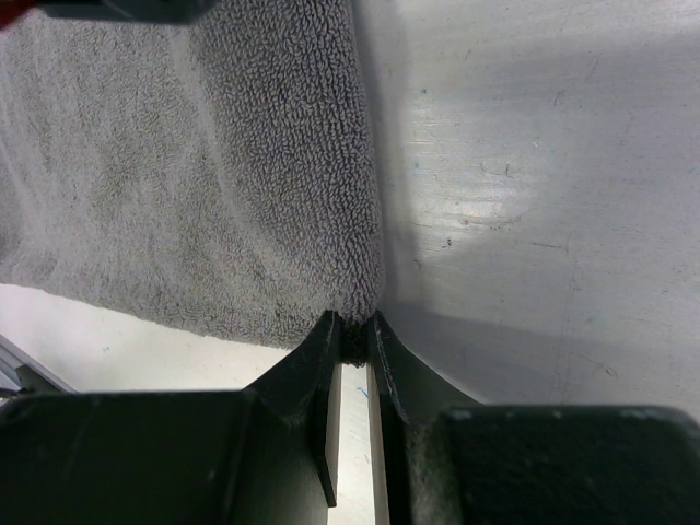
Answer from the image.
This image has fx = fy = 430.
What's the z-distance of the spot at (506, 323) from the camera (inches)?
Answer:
4.8
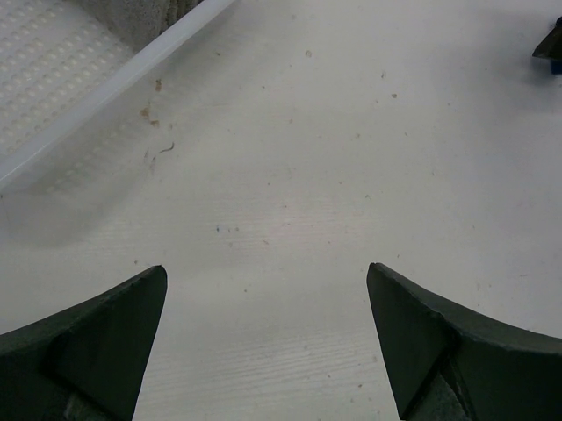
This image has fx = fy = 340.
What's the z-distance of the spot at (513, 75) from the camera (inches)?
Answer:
17.0
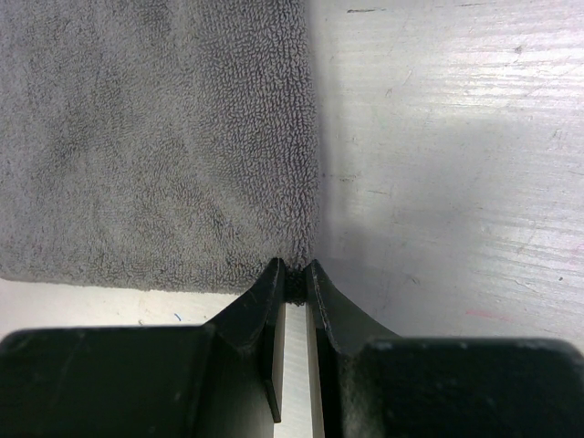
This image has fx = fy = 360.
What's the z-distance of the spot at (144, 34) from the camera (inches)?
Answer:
6.0
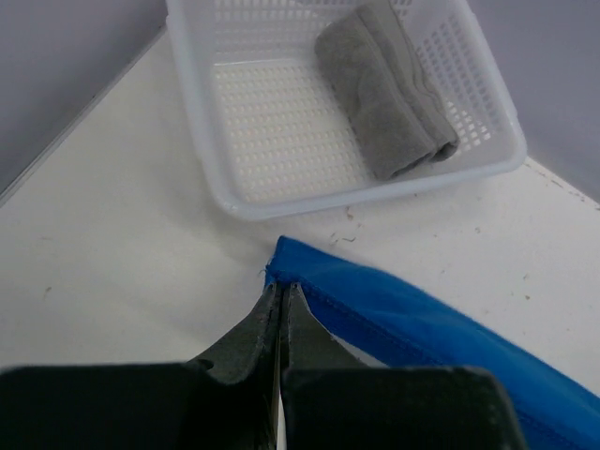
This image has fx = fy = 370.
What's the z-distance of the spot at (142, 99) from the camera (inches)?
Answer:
16.0
